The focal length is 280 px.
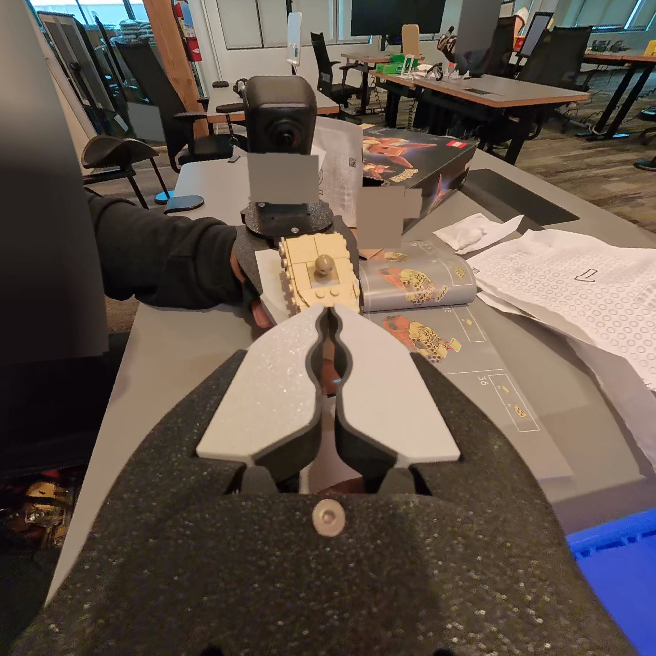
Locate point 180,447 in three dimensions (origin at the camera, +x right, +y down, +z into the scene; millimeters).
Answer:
(-35, 28, 65)

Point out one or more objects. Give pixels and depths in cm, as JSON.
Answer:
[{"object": "open instruction booklet", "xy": [461, 340], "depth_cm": 29.1}, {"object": "grey flat worktop", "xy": [184, 340], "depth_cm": 30.6}]

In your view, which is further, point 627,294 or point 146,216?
point 146,216

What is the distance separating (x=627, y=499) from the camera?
0.195 metres

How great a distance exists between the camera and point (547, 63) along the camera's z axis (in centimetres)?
236.5

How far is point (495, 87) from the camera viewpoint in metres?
2.179

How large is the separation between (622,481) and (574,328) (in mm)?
135

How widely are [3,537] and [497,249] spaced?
0.549 meters

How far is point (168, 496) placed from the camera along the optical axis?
0.183ft

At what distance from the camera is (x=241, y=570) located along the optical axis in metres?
0.043

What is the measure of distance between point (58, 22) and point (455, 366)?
2026 mm

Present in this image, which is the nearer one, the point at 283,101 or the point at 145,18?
the point at 283,101

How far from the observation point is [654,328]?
10.11 inches

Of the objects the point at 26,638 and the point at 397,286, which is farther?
the point at 397,286

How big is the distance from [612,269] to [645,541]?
0.264m

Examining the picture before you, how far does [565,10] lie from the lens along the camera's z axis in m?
4.782

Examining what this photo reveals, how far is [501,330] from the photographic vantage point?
0.995 ft

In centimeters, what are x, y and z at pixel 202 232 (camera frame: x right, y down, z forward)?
(-13.7, -10.5, 30.1)
